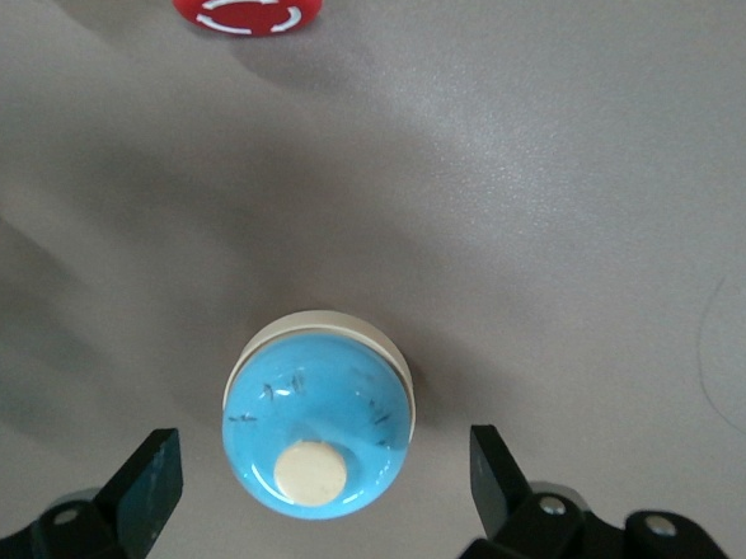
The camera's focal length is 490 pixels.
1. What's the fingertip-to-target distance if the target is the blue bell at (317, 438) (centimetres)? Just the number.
3.0
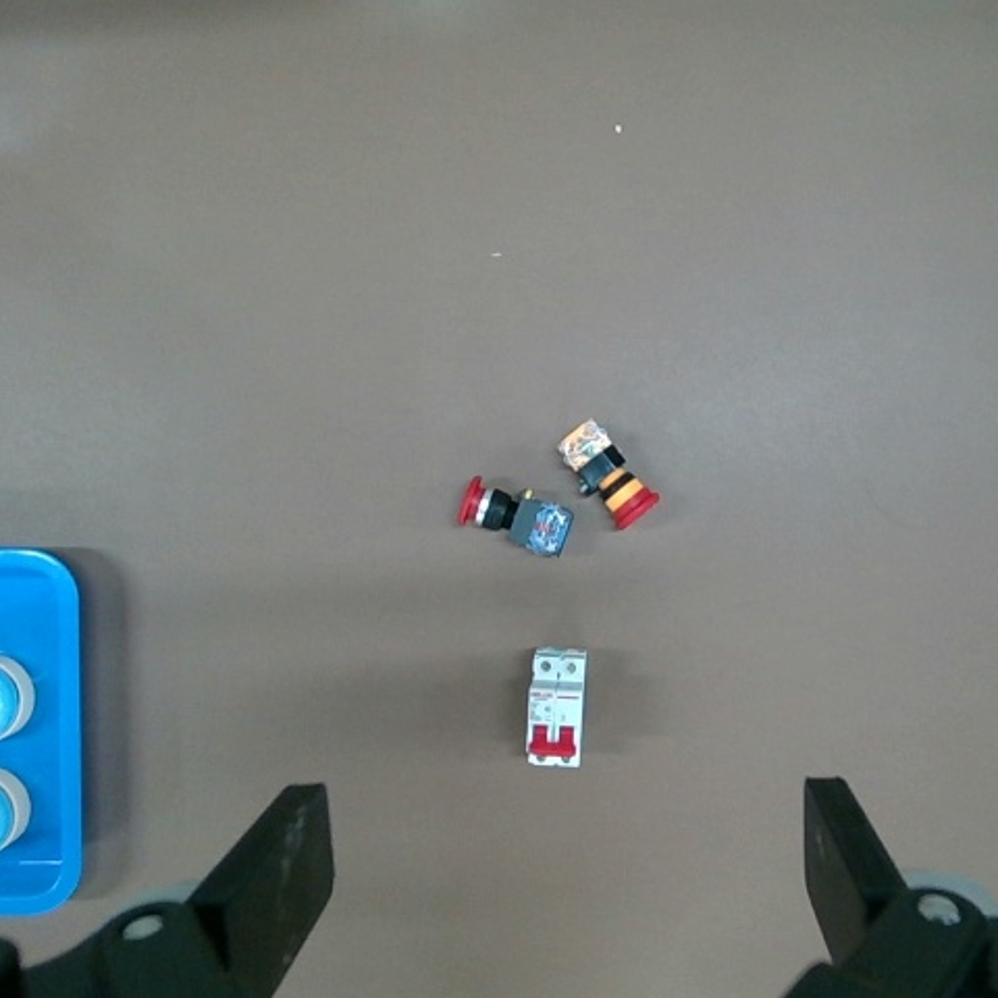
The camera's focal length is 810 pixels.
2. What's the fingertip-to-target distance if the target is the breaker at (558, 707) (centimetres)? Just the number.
38.1
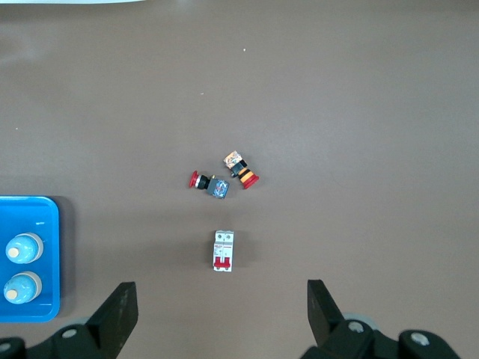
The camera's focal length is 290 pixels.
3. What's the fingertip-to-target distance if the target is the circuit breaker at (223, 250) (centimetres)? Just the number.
39.9
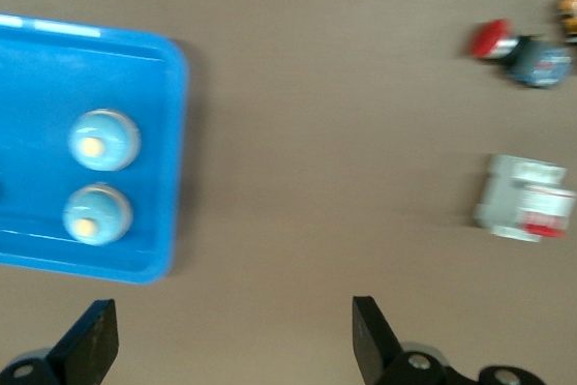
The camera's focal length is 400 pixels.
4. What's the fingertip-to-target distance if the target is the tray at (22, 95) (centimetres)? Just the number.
37.1
